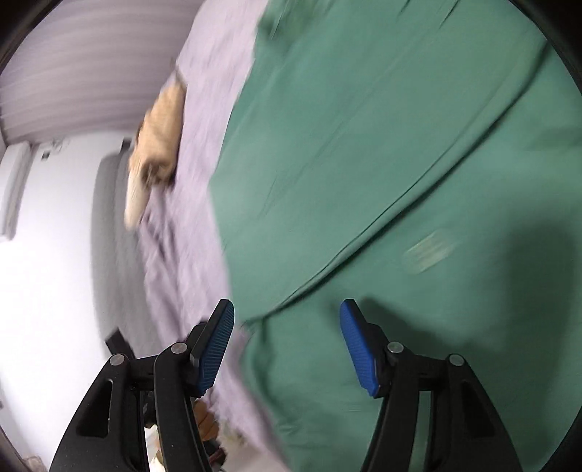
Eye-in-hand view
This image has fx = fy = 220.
The real-world distance between the spot at (129, 125) and the shirt seen at (381, 163) is approximately 2.38 meters.
The camera is separated from the spot at (334, 323) by 0.16 meters.
Relative to the camera, the shirt seen at (381, 163) sits at a depth of 0.12 meters.
